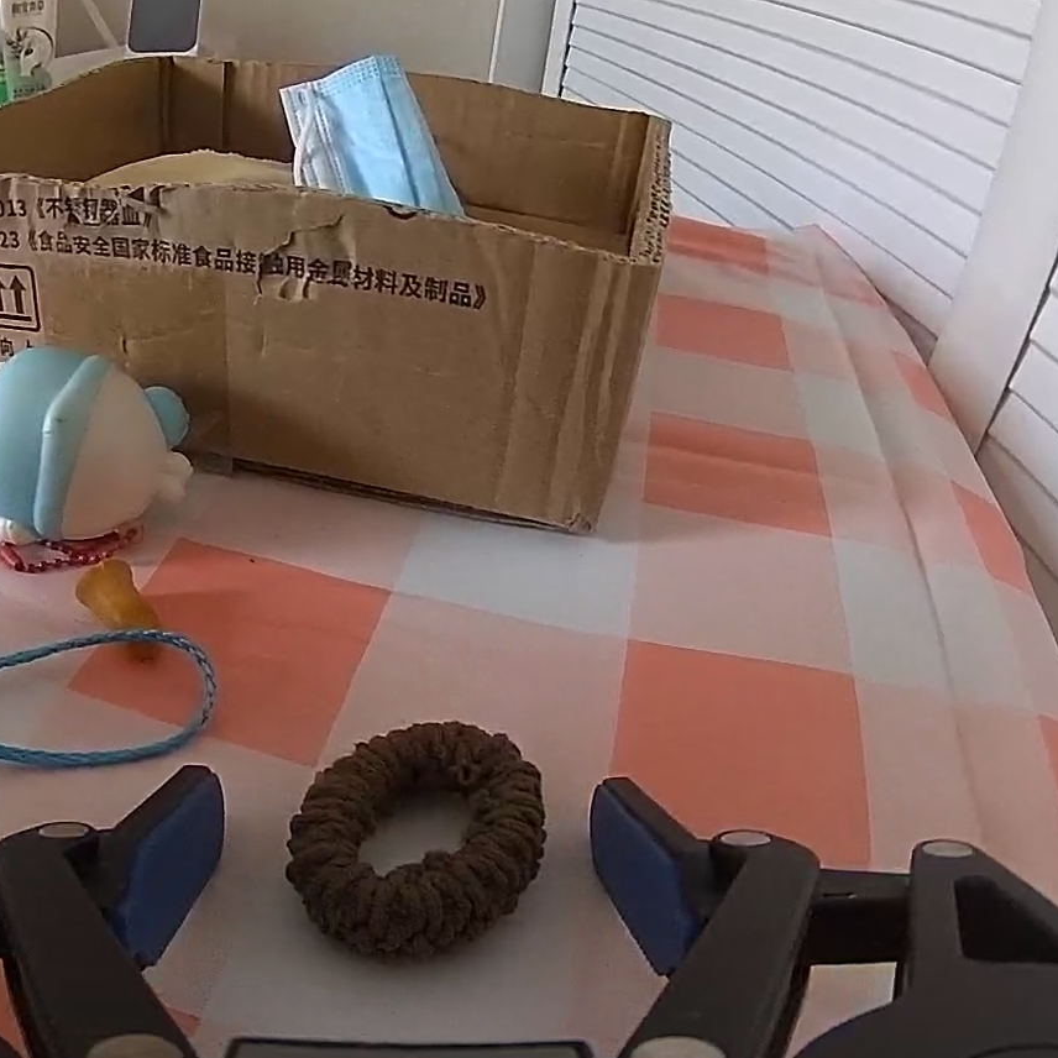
> If a depth map placed the blue face mask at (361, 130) at the distance where the brown scrunchie really is, would the mapped distance for the blue face mask be too low or too high?
too low
> To hide the blue face mask, which half of the photo should you cover, the left or right?
left
> If the brown scrunchie and the blue face mask swapped places, would the brown scrunchie end up closer to the camera than it is now?
no
